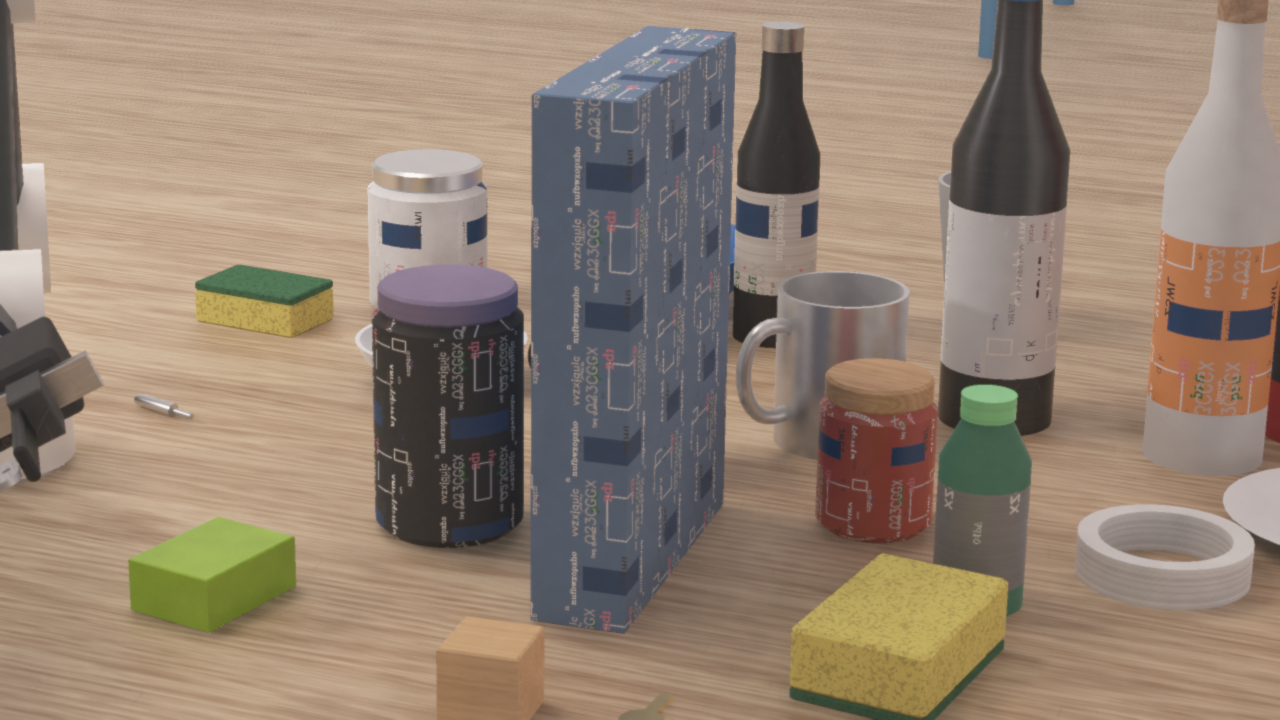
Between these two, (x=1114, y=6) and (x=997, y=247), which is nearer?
(x=997, y=247)

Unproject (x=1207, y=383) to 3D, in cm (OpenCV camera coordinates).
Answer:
(35.5, 1.5, 157.7)

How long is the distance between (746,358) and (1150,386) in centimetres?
26.1

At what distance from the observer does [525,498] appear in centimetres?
153.9

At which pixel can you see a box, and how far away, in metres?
(628,319), 1.296 metres

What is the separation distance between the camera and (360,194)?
7.337ft

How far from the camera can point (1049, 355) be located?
5.432 feet

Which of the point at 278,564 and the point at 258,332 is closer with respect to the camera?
the point at 278,564

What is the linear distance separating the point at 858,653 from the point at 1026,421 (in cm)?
44.5

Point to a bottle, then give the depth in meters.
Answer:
(985, 492), 1.355 meters

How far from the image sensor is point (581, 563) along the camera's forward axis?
1.346 metres

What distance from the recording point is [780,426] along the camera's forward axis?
1627 millimetres

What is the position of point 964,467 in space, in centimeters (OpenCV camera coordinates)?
(17.5, 5.8, 135.6)

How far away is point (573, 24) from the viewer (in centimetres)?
302.6

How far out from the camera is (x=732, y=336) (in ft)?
6.091

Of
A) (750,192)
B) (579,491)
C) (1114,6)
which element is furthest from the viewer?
(1114,6)

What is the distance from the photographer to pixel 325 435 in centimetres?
164.0

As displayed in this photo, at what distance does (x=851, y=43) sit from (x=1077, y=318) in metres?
1.084

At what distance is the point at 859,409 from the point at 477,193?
505 mm
